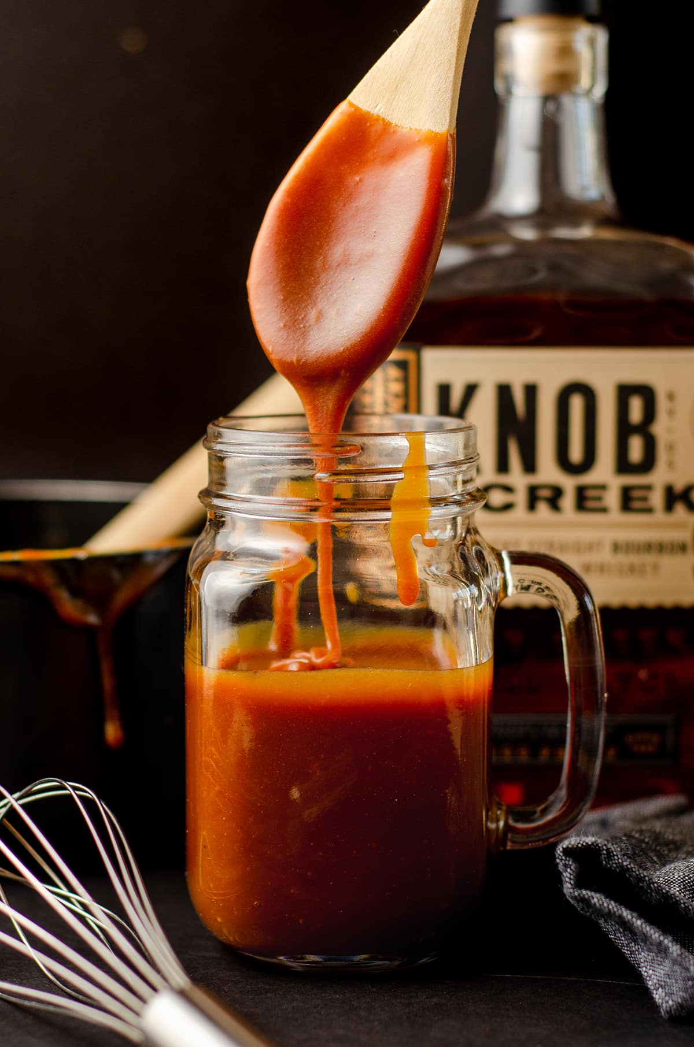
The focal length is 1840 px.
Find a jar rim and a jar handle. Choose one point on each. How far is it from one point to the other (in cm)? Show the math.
Jar rim: pixel (351, 429), depth ≈ 49.2 cm
Jar handle: pixel (579, 696), depth ≈ 46.4 cm
Difference in the image plane ≈ 9.0 cm
Depth difference = 49.2 - 46.4 = 2.8 cm
Total distance = √(difference in the image plane² + depth difference²) = √(9.0² + 2.8²) = 9.4 cm
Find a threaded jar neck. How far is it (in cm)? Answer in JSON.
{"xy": [336, 466], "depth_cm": 43.7}
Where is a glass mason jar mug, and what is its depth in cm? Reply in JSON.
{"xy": [391, 704], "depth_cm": 43.0}
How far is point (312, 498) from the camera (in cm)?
43.9
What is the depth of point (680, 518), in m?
0.536
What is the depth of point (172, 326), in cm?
63.4
